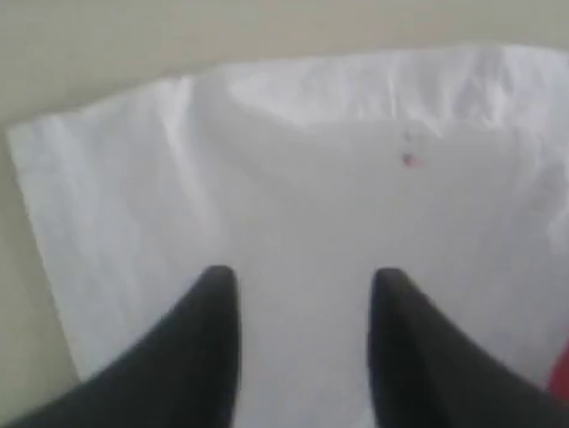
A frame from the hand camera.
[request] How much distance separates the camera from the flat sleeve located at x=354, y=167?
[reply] 11 in
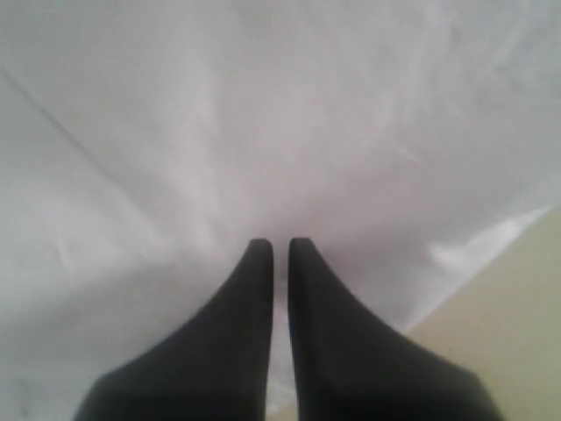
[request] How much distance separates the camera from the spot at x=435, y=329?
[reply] 6 in
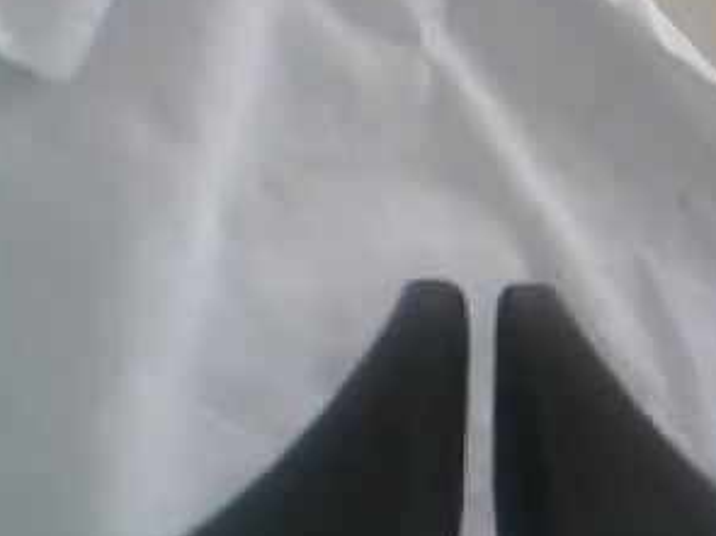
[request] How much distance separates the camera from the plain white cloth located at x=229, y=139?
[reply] 11 in
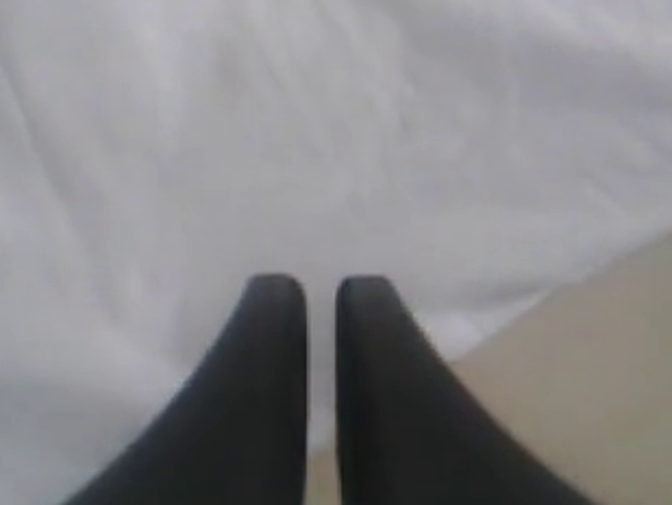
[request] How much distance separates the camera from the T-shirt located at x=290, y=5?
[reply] 12 in
